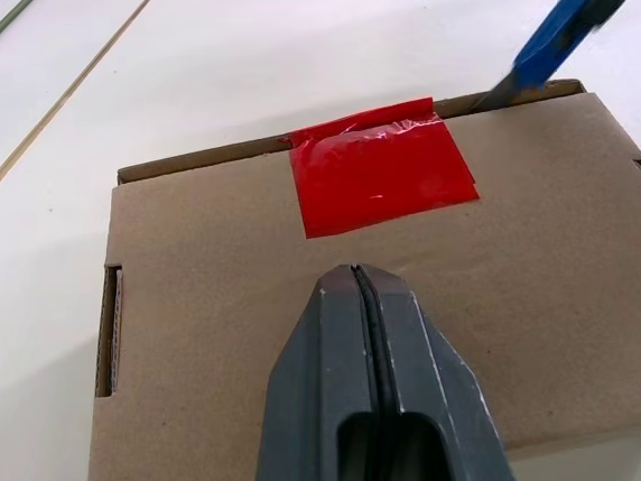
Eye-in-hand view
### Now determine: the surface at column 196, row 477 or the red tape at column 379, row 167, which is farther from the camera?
The red tape at column 379, row 167.

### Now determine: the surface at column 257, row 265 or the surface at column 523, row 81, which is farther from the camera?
The surface at column 523, row 81.

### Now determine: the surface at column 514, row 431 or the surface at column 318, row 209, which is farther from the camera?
The surface at column 318, row 209.

